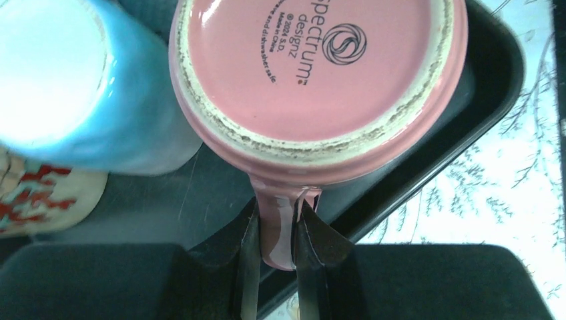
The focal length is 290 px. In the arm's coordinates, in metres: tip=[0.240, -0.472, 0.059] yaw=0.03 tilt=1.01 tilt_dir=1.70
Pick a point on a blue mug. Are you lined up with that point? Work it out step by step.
Blue mug: pixel (91, 113)
Where the gripper would land, going straight down: (280, 199)
Error right in the image ≈ -0.073 m
Error up in the image ≈ 0.035 m
Image right, in the arm's axes = (cos(yaw), sin(yaw)) = (cos(0.03), sin(0.03)) = (1.000, 0.030)
Image up, in the arm's axes = (-sin(yaw), cos(yaw)) = (-0.030, 1.000)
Move = error right × image right + error up × image up = -0.073 × (1.000, 0.030) + 0.035 × (-0.030, 1.000) = (-0.074, 0.033) m
Goal = tip + move = (0.240, -0.472) + (-0.074, 0.033) = (0.166, -0.439) m
Length of the move = √((-0.074)² + 0.033²) = 0.081 m
Lined up (within 0.02 m)? 0.081 ≥ 0.02, so no
